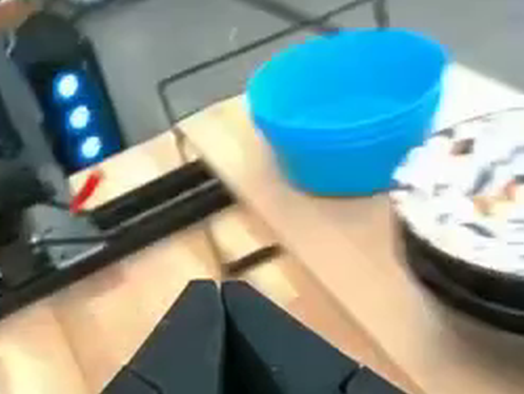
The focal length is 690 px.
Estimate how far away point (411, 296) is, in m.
0.34
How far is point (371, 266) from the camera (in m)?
0.36
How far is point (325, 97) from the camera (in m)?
0.46
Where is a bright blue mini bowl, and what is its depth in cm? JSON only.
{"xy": [346, 91], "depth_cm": 46.0}
